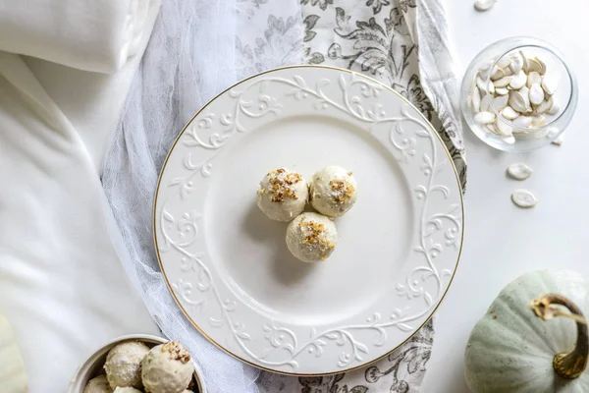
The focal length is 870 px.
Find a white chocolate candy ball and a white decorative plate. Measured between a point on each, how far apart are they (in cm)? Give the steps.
White chocolate candy ball: at (283, 195), depth ≈ 73.5 cm
White decorative plate: at (254, 249), depth ≈ 78.2 cm
Difference in the image plane ≈ 5.5 cm
Depth difference = 78.2 − 73.5 = 4.7 cm
Total distance = √(difference in the image plane² + depth difference²) = √(5.5² + 4.7²) = 7.2 cm
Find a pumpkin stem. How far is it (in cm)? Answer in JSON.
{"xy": [582, 343], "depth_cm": 66.9}
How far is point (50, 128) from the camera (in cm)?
75.7
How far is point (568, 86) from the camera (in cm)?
77.4
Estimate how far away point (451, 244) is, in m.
0.768
